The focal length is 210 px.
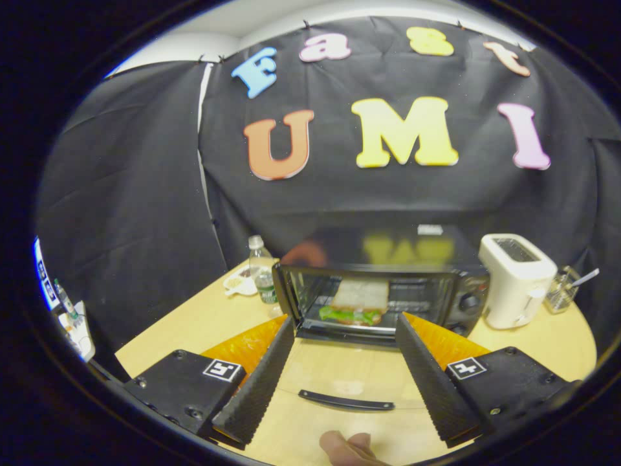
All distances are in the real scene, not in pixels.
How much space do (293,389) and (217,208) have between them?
3.090ft

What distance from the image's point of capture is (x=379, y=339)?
12.53 inches

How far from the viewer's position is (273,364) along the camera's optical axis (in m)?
0.09

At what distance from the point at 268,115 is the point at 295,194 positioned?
41.2 centimetres

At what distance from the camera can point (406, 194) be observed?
0.65 m

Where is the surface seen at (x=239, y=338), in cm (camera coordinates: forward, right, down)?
(10.6, -4.5, 7.1)

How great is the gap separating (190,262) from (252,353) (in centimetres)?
97.7

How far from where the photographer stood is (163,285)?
86.8 centimetres

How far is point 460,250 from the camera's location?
0.30 metres

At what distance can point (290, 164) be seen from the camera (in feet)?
2.52

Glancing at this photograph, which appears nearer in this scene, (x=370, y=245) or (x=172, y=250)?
(x=370, y=245)

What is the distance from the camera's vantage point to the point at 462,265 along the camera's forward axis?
0.805 ft

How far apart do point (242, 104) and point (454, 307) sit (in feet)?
3.60

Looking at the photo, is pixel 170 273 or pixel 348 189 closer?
pixel 348 189

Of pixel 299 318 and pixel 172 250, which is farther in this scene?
pixel 172 250

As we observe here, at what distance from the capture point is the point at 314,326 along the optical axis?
0.38 meters

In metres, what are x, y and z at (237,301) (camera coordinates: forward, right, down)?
(0.565, -0.224, 0.229)

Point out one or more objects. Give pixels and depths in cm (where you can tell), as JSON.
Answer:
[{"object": "pale wooden table", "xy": [178, 336], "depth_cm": 40.0}, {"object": "clear plastic water bottle", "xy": [261, 272]}, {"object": "dark bar handle", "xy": [347, 402]}, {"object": "white two-slot toaster", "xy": [515, 278]}]
